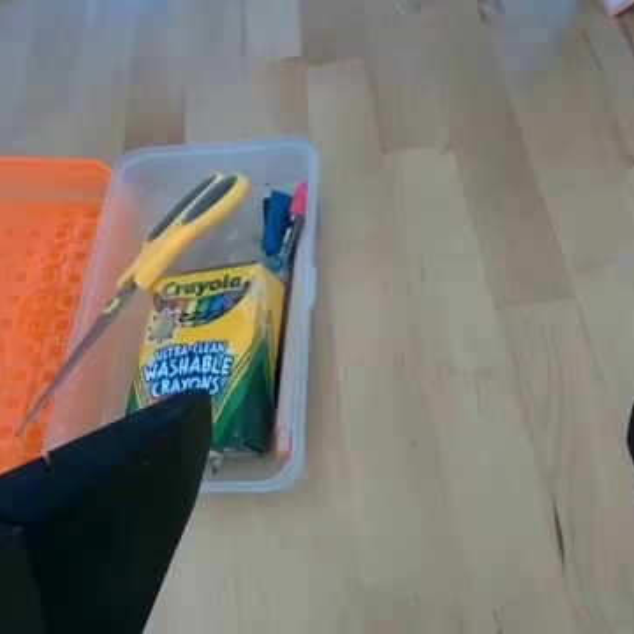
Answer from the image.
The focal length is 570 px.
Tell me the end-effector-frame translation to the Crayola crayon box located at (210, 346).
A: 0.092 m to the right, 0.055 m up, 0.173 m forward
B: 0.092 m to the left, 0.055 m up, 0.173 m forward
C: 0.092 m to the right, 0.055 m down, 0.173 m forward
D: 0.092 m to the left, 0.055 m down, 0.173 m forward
D

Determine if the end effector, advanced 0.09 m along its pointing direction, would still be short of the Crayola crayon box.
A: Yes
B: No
A

